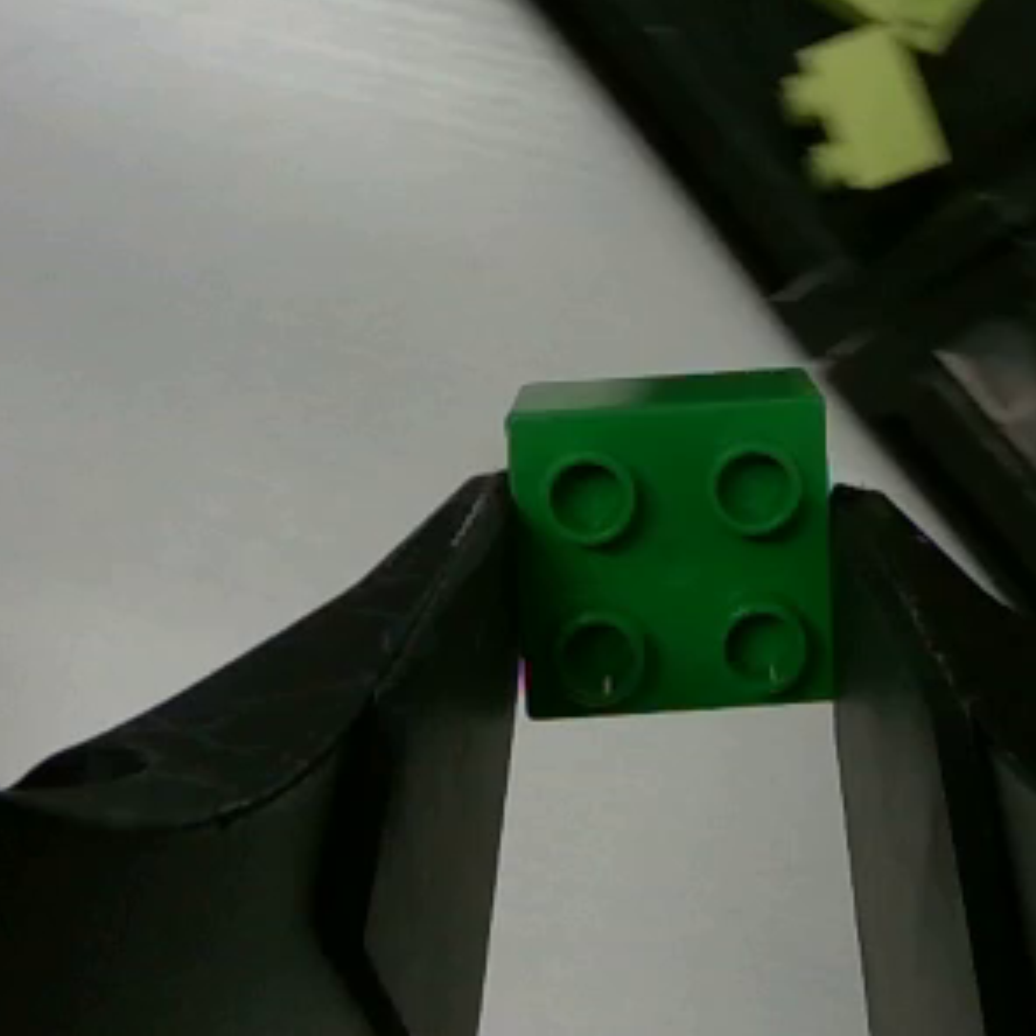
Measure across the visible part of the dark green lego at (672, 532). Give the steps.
Physical size ~ 3.3 cm
Edges: (663, 380), (683, 709)
Apparent size = sqrt((683 - 663)**2 + (709 - 380)**2) = 330 px
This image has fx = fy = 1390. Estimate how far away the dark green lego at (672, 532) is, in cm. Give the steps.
Depth = focal length * physical size / apparent size = 1390 * 3.3 / 330 = 13.9 cm
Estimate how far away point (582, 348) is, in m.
0.327
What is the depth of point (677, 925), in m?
0.324
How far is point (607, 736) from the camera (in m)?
0.325
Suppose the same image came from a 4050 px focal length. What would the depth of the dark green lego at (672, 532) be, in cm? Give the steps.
Depth = focal length * physical size / apparent size = 4050 * 3.3 / 330 = 40.5 cm
